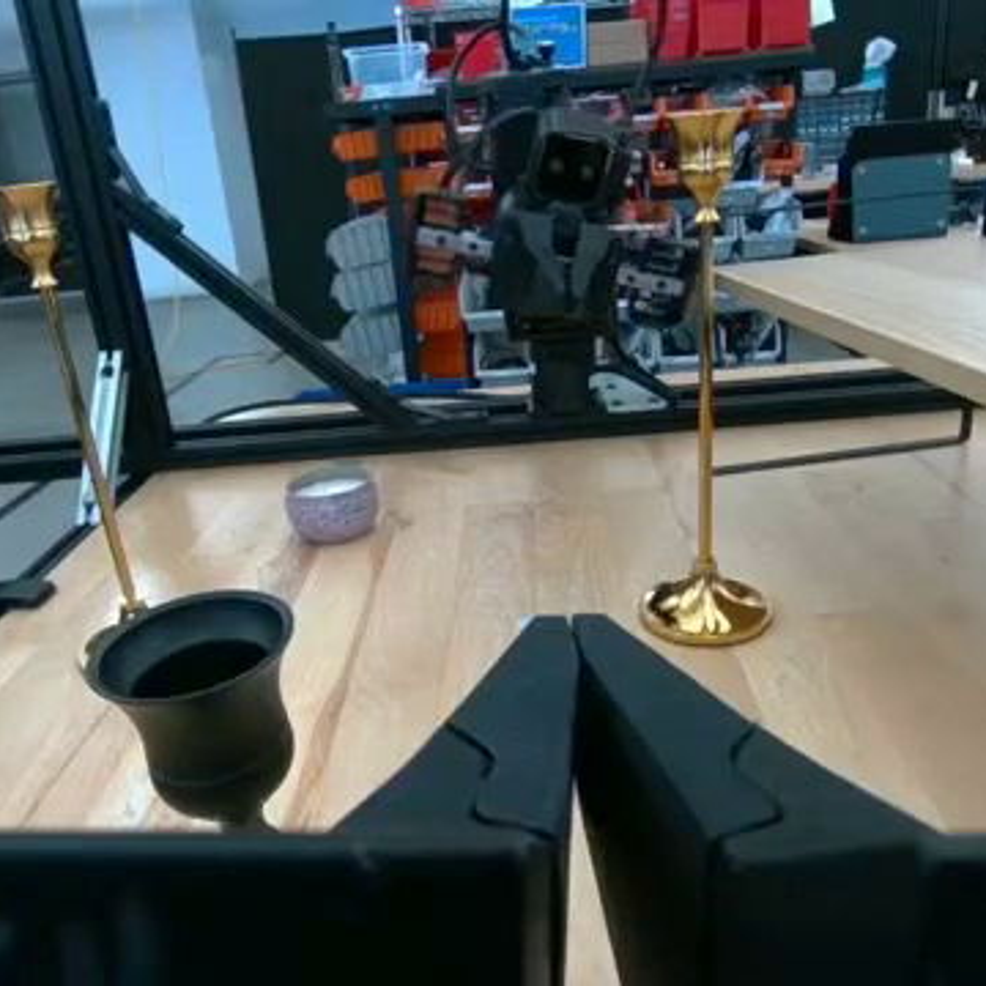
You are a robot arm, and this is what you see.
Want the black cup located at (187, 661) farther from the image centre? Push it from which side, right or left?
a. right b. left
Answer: a
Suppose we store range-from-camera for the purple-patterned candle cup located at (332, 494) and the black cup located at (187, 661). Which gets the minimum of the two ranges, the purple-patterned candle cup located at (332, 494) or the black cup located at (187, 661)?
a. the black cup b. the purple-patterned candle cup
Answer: a
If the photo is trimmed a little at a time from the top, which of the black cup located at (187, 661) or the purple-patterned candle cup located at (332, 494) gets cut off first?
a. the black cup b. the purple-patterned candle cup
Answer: b
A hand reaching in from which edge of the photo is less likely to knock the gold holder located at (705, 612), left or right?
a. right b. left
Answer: b
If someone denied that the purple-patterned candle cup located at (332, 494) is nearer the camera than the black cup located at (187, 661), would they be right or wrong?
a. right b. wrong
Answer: a
